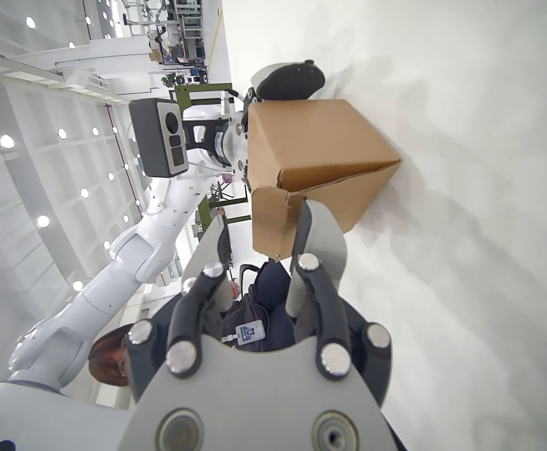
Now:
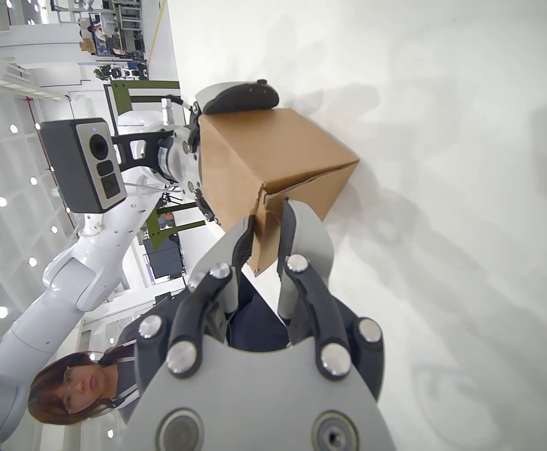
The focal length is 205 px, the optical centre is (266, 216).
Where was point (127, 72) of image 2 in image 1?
[189, 79]
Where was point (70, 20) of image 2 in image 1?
[140, 32]
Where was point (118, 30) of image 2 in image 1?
[181, 40]
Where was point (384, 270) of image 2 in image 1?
[427, 279]
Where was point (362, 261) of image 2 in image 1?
[403, 267]
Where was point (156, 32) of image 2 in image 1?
[214, 39]
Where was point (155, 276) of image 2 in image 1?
hidden
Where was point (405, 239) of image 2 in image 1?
[452, 246]
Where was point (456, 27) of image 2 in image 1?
out of view
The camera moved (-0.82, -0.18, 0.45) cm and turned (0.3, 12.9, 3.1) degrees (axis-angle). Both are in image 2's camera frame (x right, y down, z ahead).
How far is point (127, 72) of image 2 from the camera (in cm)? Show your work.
Same point in image 1: (189, 79)
Lens distortion: too large to triangulate
Estimated depth ~ 443.3 cm
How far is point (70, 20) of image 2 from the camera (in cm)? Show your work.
Same point in image 1: (140, 32)
Lens distortion: too large to triangulate
Estimated depth ~ 369.4 cm
